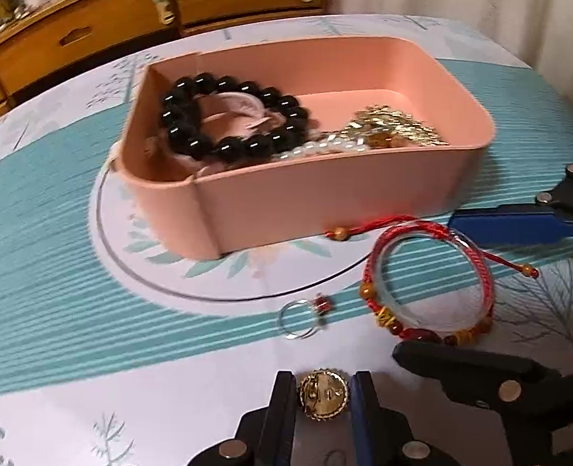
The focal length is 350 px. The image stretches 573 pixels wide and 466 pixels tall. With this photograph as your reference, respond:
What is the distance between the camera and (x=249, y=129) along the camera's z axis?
7.31 inches

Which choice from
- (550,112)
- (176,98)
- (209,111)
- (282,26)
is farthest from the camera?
(282,26)

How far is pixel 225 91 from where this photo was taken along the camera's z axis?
213 mm

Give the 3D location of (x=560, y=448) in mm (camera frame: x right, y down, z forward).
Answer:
(115, 85, 92)

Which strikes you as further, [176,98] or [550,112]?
[550,112]

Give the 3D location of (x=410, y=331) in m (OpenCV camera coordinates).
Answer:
(0.049, 0.038, 0.130)

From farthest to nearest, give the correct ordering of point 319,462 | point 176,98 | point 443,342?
point 176,98 > point 443,342 > point 319,462

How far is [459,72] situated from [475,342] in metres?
0.260

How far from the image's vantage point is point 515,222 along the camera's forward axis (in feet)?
0.426

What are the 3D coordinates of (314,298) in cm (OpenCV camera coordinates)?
(1.2, 2.7, 14.4)

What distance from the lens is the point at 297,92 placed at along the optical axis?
237 mm

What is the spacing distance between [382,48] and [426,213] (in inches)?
5.13

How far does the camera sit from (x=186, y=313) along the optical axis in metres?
0.145

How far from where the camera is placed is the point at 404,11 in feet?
1.532

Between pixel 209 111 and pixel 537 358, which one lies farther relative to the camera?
pixel 209 111

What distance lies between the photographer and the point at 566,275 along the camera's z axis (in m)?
0.142

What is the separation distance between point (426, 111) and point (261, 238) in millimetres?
143

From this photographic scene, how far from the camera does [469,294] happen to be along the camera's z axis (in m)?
0.140

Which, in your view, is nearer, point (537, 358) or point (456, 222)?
point (537, 358)

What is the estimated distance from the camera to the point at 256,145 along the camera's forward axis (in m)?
0.171

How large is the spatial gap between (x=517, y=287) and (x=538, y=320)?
0.76 inches

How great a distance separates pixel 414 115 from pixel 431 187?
0.098 metres

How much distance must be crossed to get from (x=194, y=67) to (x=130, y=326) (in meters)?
0.162
